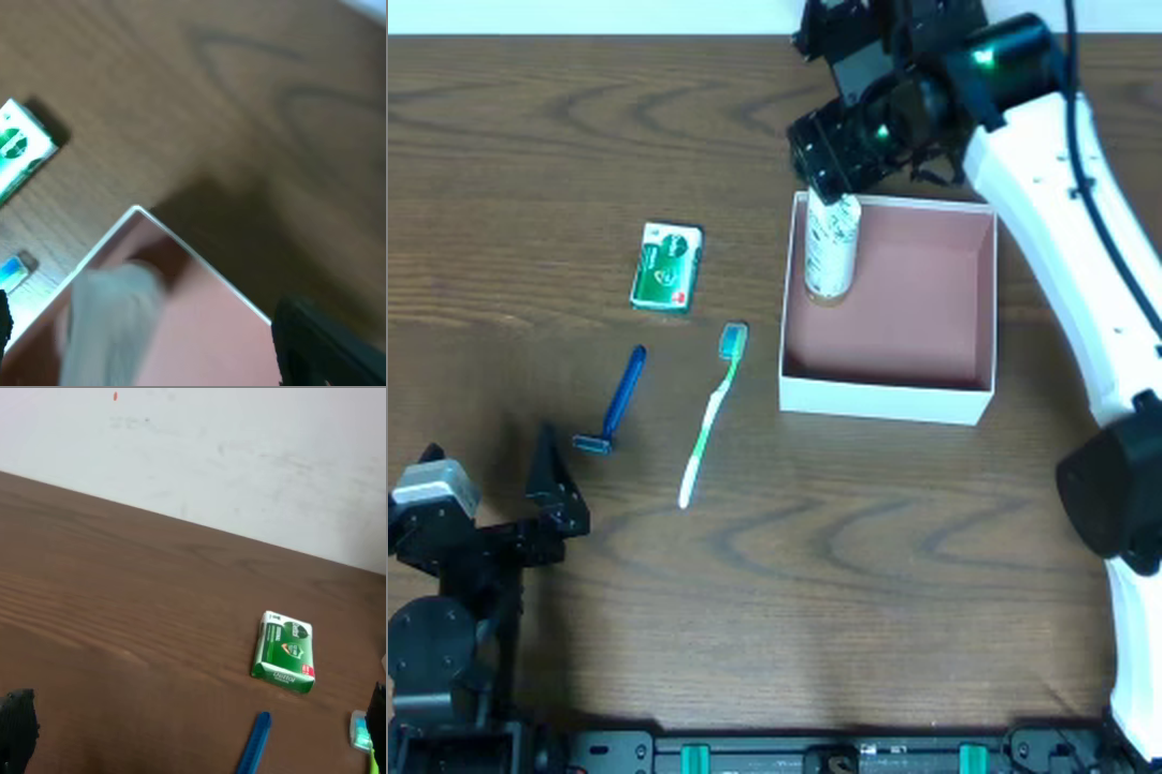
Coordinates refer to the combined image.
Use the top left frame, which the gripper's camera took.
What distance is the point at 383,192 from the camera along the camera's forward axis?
1.026 feet

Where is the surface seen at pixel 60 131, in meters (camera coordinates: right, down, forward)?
(-0.120, -0.056, 0.300)

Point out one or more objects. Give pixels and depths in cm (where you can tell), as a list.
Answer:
- container (226, 321): 29.3 cm
- blurred tube (113, 321)

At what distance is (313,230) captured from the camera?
0.306 meters

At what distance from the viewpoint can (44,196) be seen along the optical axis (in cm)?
29.4

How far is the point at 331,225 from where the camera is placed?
307 mm

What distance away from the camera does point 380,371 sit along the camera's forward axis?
62 mm

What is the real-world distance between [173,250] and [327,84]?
0.194 metres

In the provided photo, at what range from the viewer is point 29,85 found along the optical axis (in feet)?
0.993

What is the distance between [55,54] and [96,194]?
138 millimetres

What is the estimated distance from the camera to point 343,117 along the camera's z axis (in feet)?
1.039

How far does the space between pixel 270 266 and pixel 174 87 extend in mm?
174

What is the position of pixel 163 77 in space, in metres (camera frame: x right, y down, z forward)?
(-0.027, -0.103, 0.311)

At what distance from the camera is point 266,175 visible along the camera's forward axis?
30.8 cm
